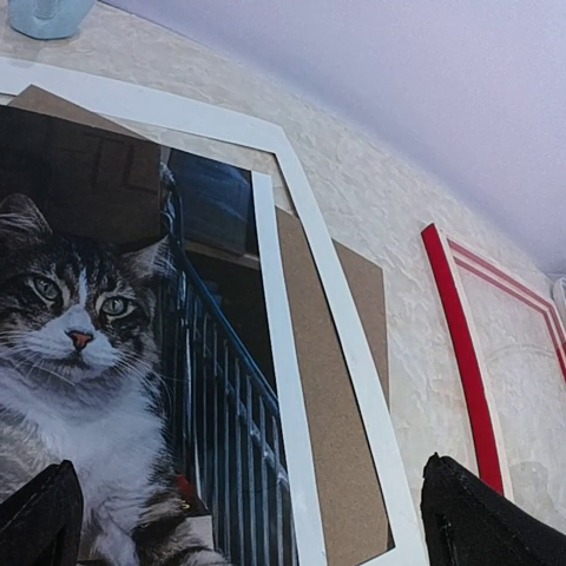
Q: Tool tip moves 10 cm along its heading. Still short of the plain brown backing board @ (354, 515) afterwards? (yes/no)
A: no
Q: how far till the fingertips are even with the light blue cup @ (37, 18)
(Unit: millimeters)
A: The light blue cup @ (37, 18): 256 mm.
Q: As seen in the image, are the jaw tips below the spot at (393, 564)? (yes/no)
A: No.
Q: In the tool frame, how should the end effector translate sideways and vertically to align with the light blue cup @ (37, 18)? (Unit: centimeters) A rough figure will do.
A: Shift 16 cm left and 16 cm up.
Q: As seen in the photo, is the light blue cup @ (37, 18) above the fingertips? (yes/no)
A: Yes.
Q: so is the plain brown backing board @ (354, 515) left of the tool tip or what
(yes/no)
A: no
